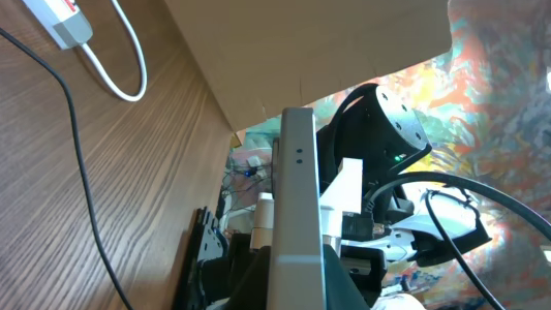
The scene depth at the socket near (53, 2) is 408 millimeters.
The scene depth at point (313, 222) is 77 millimeters.
The scene depth at point (214, 147) is 812 millimeters.
The scene depth at point (1, 207) is 307 millimeters.
The scene depth at point (526, 184) is 2769 millimeters.
The scene depth at point (159, 291) is 468 millimeters.
